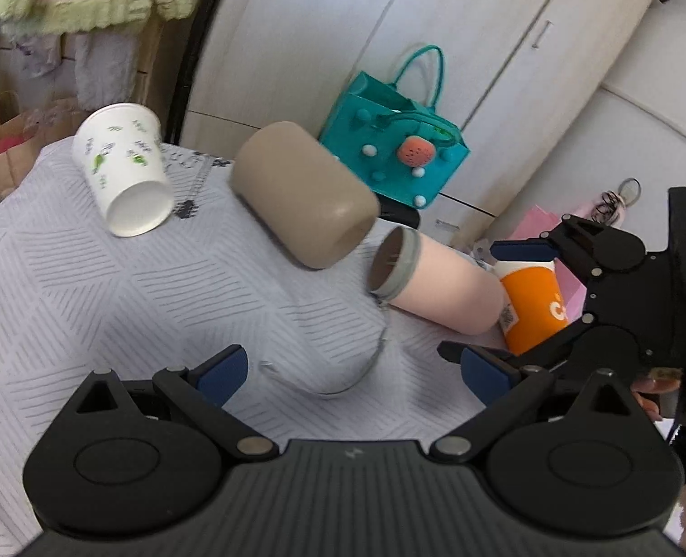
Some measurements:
* **3D distance between the spot at pixel column 188, row 200 and the spot at pixel column 513, row 92:** 35.7 inches.
* **dist the spot at pixel column 198, row 14 to the spot at pixel column 547, row 71:** 35.1 inches.
* **the spot at pixel column 429, row 424 depth:** 8.4 inches.
